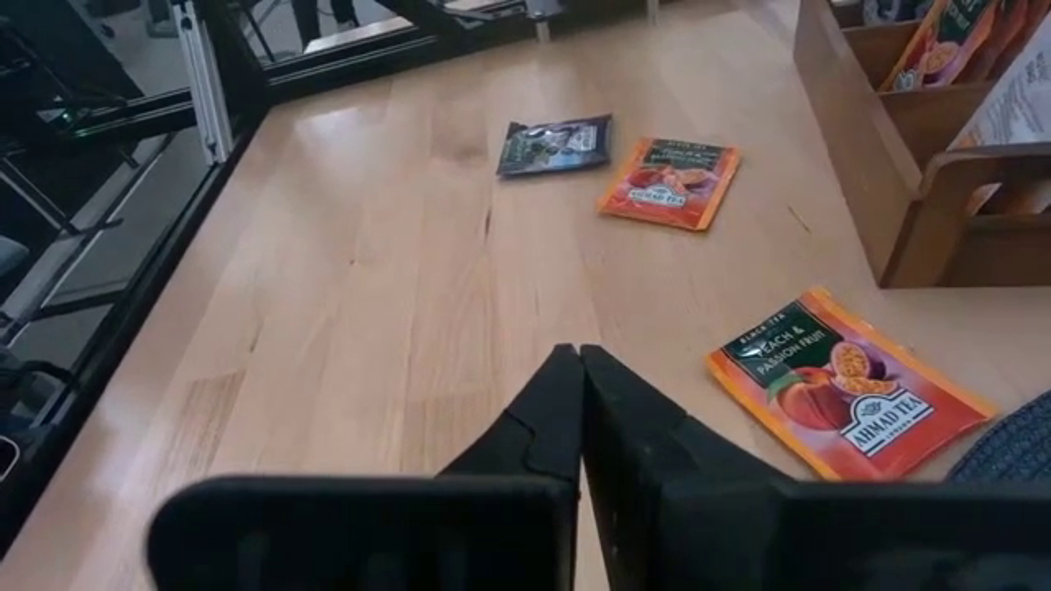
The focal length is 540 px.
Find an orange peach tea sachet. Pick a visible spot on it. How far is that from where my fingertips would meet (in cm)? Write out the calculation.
Where the fingertips would meet: at (573, 384), depth ≈ 10.9 cm
Orange peach tea sachet: at (677, 173), depth ≈ 31.4 cm
Forward = object depth − fingertip depth = 31.4 − 10.9 = 20.5 cm
Right of the fingertips ≈ 8.1 cm
Down from the fingertips ≈ -8.9 cm
Total distance = √(forward² + right² + down²) = √(20.5² + 8.1² + (-8.9)²) = 23.8 cm
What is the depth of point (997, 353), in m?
0.200
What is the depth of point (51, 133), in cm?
56.5
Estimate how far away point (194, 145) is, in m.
0.510
